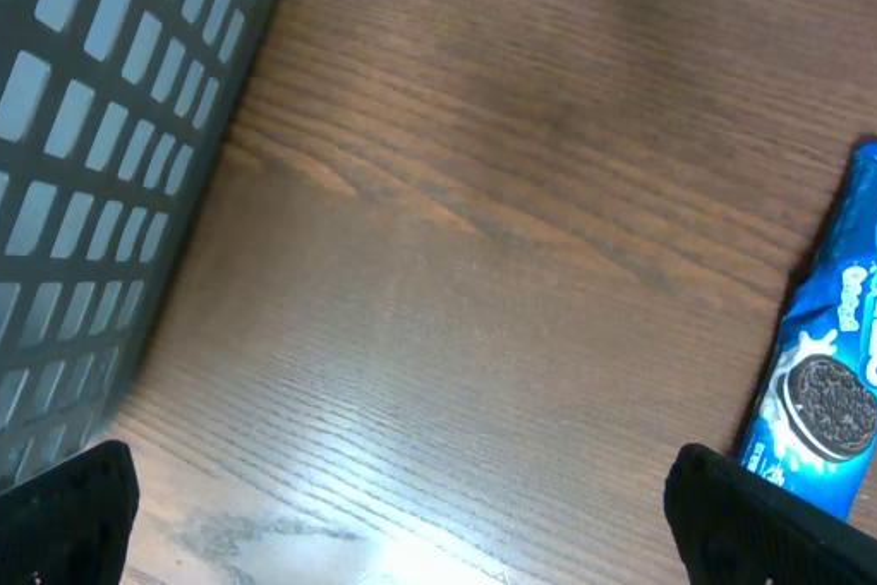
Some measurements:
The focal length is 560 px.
The forward distance from the fingertips along the tool axis to the blue cookie pack is 0.152 m.
The left/right displacement of the blue cookie pack relative to the tool tip is 0.212 m right.
